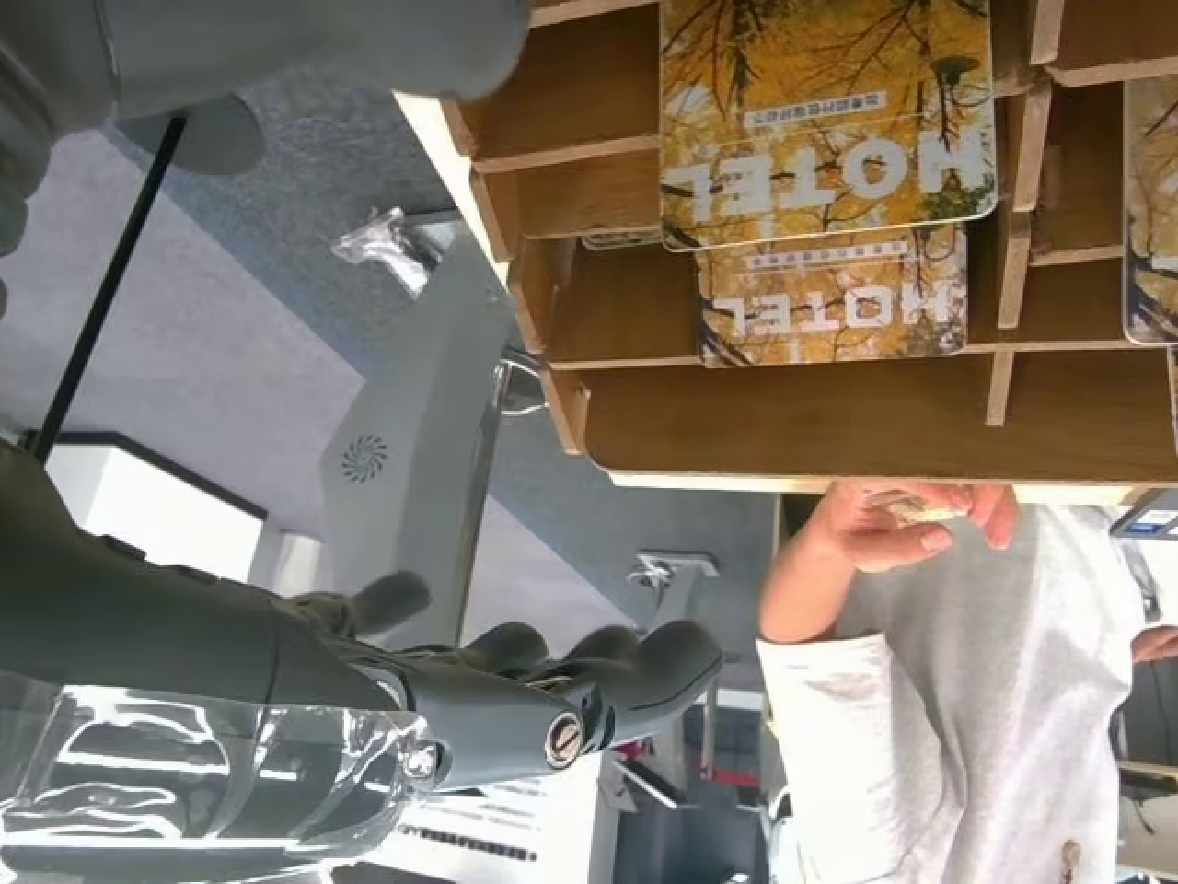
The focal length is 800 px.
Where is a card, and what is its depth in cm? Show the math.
Position in the image: (825, 96)
Opposite edges: (661, 125), (993, 125)
Span in pixels = 993 - 661 = 332 px
Physical span ~ 5.6 cm
Distance = focal length * physical span / span in pixels = 800 * 5.6 / 332 = 13.5 cm
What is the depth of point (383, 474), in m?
1.404
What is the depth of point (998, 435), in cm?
18.0
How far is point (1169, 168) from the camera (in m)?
0.138
